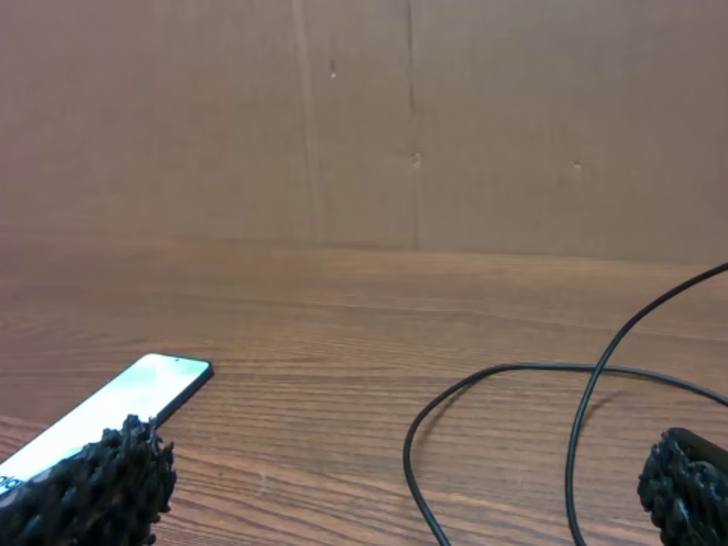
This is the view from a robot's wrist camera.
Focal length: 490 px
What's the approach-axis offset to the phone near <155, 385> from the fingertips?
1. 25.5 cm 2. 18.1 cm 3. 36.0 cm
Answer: 1.
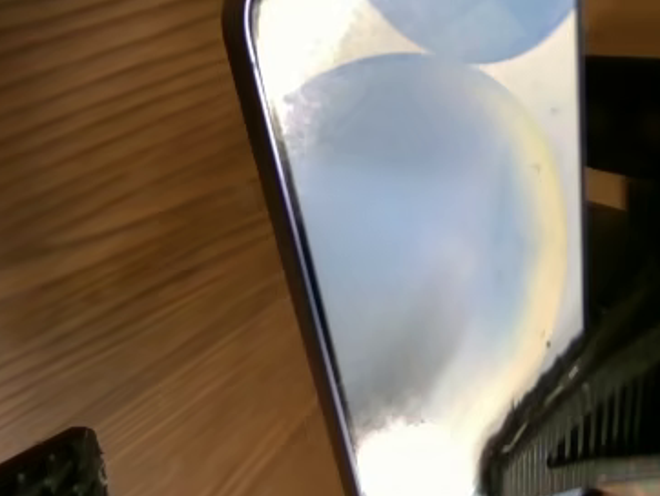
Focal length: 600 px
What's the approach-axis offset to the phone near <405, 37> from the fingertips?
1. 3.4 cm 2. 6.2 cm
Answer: 1.
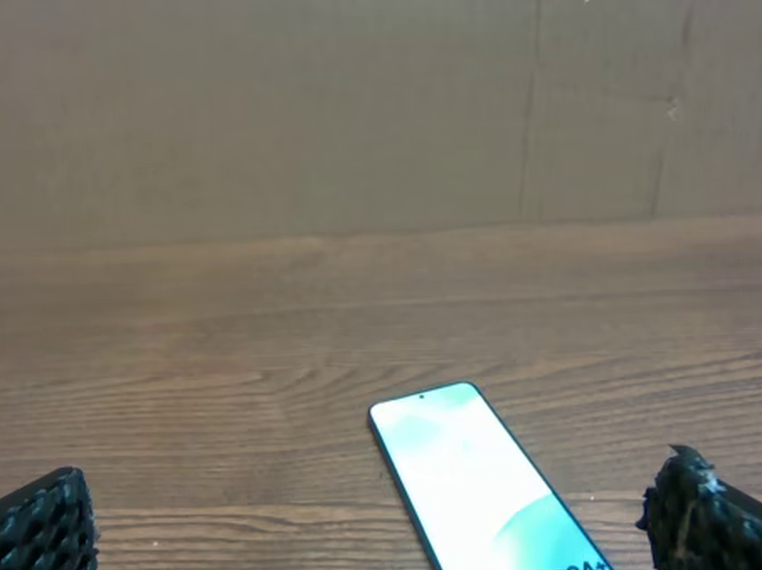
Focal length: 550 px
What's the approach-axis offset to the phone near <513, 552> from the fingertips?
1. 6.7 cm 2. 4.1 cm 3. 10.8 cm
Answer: 3.
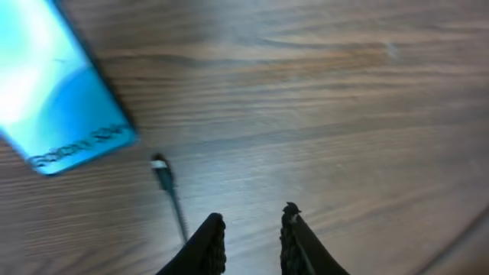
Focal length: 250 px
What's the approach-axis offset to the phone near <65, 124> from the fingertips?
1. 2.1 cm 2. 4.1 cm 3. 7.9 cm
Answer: 3.
